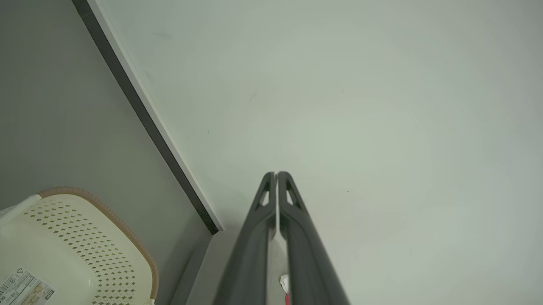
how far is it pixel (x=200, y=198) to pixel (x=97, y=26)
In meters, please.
Around 0.606 m.

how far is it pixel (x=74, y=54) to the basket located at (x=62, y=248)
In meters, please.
Around 0.449 m.

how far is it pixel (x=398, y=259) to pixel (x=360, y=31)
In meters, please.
Around 0.933 m.

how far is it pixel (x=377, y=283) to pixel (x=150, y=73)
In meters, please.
Around 1.307 m.

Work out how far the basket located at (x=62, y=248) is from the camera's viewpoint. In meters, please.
Around 0.387 m.

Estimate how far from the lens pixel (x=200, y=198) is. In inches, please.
Around 31.9 in.

